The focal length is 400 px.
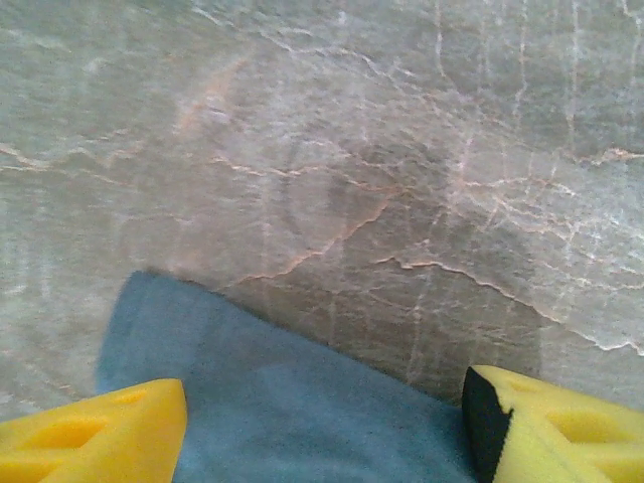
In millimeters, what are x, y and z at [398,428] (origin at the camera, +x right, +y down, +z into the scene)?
(20, 46, 97)

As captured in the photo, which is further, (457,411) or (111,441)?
(457,411)

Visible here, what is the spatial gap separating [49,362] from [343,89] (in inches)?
4.49

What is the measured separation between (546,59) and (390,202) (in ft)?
0.149

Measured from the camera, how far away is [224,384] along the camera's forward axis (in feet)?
0.343

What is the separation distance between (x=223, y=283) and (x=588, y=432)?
8.4 centimetres

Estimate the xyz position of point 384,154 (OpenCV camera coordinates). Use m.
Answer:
(0.016, -0.021, 0.094)

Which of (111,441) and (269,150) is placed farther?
(269,150)

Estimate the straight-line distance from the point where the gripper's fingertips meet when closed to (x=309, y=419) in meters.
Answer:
0.013

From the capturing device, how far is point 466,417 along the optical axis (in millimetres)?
92

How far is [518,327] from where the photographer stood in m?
0.093

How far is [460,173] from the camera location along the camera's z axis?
9.1 centimetres

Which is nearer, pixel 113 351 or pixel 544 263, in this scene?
pixel 544 263

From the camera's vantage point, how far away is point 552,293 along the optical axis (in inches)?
3.60

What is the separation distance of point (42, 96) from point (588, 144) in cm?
13.7

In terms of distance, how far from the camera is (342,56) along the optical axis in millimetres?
92

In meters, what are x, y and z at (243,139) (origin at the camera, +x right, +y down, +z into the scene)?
(-0.018, -0.026, 0.099)

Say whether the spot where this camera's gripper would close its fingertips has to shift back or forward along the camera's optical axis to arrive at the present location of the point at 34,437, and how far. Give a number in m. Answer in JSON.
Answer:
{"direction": "back", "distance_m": 0.027}

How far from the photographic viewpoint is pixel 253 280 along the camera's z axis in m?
0.103

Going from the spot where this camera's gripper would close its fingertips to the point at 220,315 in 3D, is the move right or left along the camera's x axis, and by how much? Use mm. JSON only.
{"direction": "left", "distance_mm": 26}

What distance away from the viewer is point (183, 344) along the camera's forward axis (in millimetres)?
106

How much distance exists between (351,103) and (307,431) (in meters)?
0.082

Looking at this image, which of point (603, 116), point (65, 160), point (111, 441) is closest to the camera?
point (111, 441)

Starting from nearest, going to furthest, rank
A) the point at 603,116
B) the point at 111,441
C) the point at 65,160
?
1. the point at 111,441
2. the point at 603,116
3. the point at 65,160

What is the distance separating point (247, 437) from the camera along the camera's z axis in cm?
10.4

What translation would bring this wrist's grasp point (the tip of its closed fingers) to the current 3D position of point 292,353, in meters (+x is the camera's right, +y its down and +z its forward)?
(-0.008, -0.006, 0.008)
